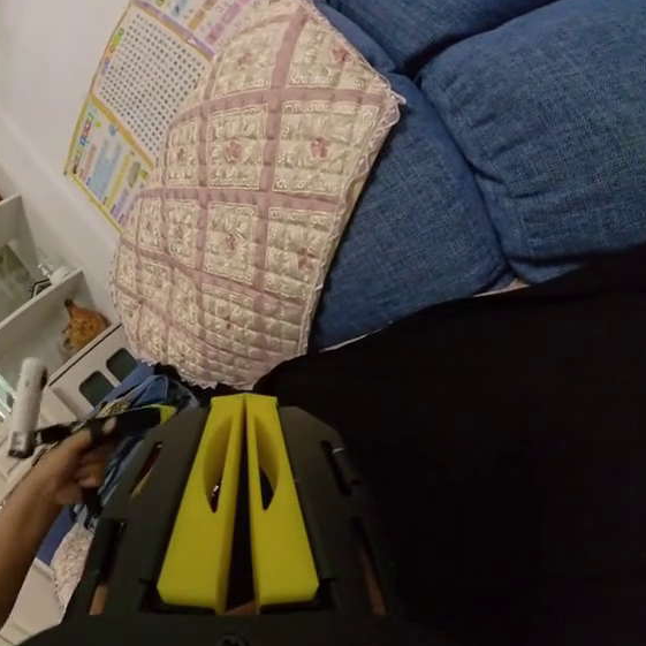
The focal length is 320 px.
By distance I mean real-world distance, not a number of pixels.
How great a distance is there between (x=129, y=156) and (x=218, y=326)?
1.065m

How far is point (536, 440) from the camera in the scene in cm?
23.7

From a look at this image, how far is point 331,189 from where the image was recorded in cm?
46.3

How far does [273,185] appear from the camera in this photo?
1.686ft

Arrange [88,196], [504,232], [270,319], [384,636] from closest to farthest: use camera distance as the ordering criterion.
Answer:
[384,636], [504,232], [270,319], [88,196]

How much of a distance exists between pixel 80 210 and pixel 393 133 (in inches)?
68.25

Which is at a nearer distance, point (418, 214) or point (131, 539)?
point (131, 539)

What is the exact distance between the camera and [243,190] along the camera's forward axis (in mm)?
550

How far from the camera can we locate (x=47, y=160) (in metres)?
1.308

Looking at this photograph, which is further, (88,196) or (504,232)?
(88,196)

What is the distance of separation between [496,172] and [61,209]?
1955 mm

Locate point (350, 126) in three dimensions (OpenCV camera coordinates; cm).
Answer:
(4.9, -28.1, 43.4)

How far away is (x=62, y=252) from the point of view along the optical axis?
145.8 centimetres

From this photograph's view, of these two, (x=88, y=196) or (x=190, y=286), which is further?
(x=88, y=196)

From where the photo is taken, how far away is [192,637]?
0.032 metres

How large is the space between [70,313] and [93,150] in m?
0.881

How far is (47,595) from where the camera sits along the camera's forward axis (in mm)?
710

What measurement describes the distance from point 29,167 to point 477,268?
2155mm

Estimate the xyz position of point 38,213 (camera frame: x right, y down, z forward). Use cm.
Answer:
(-152.2, -73.6, 135.8)

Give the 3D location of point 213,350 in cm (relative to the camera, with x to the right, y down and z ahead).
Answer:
(-25.4, 5.8, 72.8)

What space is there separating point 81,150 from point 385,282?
1659 millimetres

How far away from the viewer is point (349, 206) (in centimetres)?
45.8

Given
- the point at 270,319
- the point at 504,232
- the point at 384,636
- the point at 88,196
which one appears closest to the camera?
the point at 384,636
